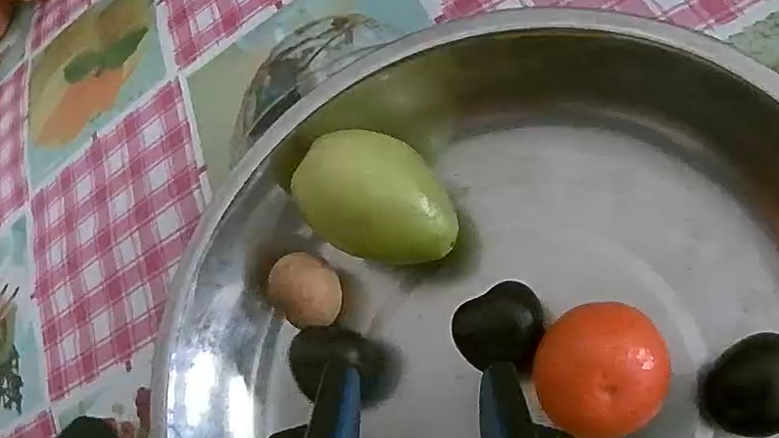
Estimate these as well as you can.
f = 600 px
| gripper opening for the green fruit at [365, 188] | 3.5 centimeters. |
| 3D distance between the metal plate at [614, 158] and the green fruit at [365, 188] | 7.6 centimeters. |
| the green fruit at [365, 188] end-to-end length | 5.1 centimeters. |
